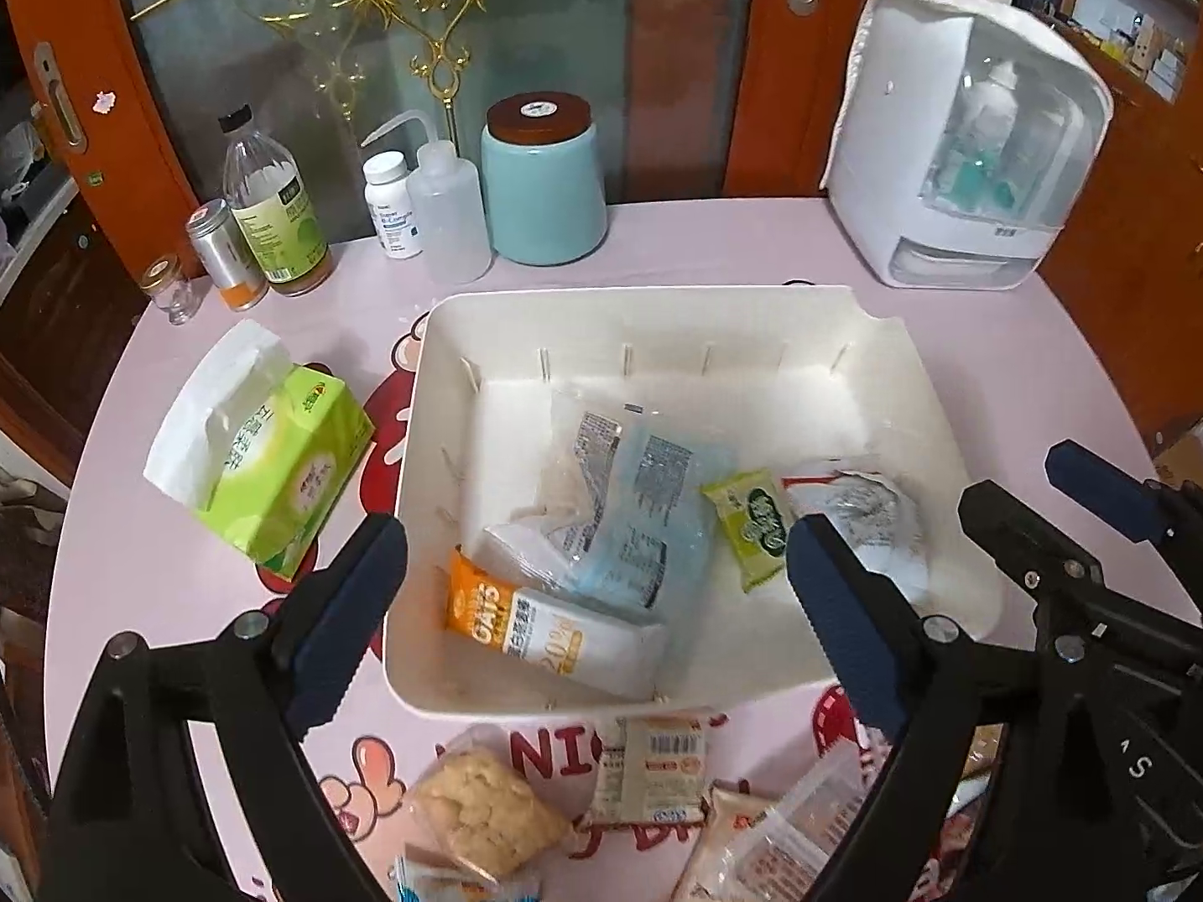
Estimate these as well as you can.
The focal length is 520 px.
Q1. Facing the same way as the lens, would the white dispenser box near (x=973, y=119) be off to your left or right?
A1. Right.

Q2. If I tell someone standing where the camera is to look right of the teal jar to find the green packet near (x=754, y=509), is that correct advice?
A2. Yes.

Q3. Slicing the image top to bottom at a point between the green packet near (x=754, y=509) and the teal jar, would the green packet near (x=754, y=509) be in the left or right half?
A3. Right.

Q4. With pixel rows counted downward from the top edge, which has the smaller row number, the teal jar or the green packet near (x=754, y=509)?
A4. The teal jar.

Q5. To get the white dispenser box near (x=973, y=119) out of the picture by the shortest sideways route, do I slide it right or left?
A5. Right.

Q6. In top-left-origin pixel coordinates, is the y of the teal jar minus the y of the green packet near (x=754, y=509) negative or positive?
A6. Negative.

